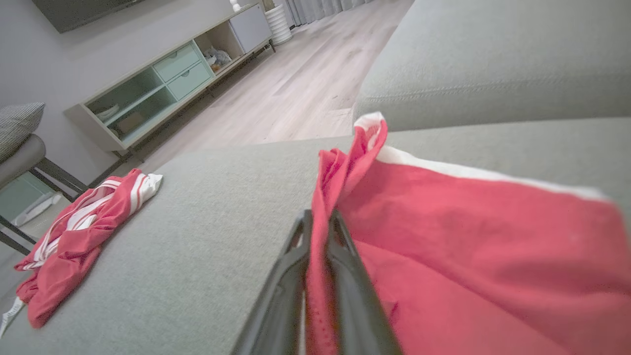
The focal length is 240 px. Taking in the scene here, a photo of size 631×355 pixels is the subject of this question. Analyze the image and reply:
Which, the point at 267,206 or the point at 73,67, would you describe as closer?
the point at 267,206

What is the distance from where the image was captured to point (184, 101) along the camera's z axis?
1957 mm

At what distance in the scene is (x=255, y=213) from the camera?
272mm

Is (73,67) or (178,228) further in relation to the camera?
(73,67)

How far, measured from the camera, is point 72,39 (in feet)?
5.220

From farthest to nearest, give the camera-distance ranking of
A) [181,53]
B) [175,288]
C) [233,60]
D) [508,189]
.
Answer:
1. [233,60]
2. [181,53]
3. [175,288]
4. [508,189]

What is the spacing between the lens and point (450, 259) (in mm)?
140

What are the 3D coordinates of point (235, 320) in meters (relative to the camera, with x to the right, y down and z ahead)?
(-0.062, 0.096, 0.188)

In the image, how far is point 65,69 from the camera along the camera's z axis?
1.582 m

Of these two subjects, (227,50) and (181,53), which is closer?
(181,53)

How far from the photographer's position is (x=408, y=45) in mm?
522

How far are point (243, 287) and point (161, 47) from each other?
2.700 m

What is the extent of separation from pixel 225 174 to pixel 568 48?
545 millimetres

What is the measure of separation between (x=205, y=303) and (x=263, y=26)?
3100 mm

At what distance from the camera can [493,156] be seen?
221 mm

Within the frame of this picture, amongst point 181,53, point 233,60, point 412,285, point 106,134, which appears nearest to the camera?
point 412,285

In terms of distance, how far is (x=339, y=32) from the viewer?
2366 millimetres

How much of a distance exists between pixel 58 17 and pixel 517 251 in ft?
8.227

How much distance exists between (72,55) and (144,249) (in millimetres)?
2244

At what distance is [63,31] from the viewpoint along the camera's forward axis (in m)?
1.484

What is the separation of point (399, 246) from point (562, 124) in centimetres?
23.4

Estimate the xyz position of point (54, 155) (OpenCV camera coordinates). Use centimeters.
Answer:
(-180.4, -29.0, 160.0)

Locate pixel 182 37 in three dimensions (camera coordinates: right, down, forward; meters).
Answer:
(-1.259, -1.508, 2.238)
